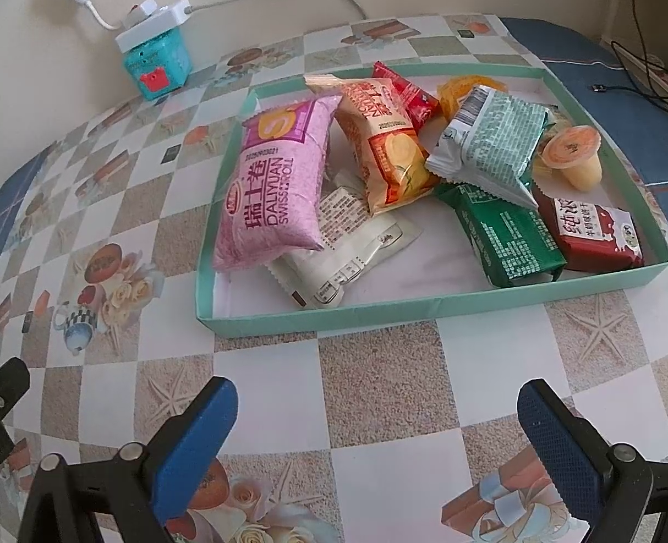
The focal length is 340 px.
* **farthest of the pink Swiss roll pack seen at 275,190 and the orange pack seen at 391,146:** orange pack
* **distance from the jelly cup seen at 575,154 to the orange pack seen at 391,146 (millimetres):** 127
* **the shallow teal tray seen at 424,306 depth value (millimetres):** 162
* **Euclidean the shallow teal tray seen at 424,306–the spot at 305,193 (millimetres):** 79
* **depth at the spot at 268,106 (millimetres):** 297
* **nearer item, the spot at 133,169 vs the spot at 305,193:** spot at 305,193
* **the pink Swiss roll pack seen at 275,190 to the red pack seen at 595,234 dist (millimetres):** 179
